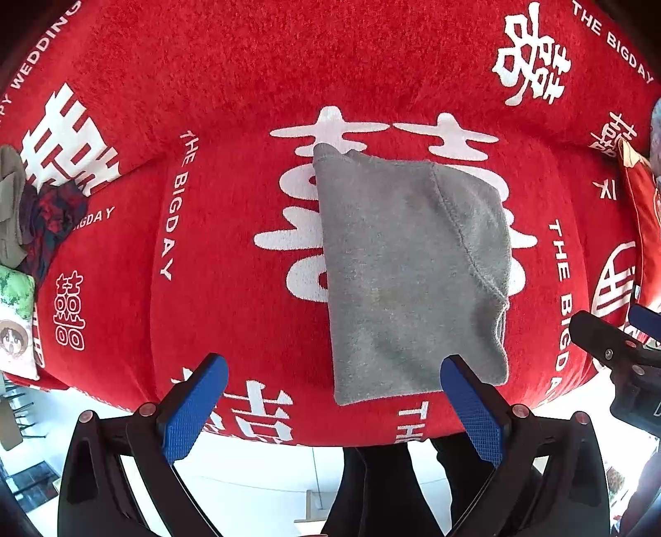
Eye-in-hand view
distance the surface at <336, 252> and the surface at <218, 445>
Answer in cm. Around 96.2cm
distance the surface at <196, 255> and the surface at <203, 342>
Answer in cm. Around 12.1cm
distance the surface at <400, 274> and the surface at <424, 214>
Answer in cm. Around 7.3cm
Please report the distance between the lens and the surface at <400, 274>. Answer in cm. Around 24.8cm
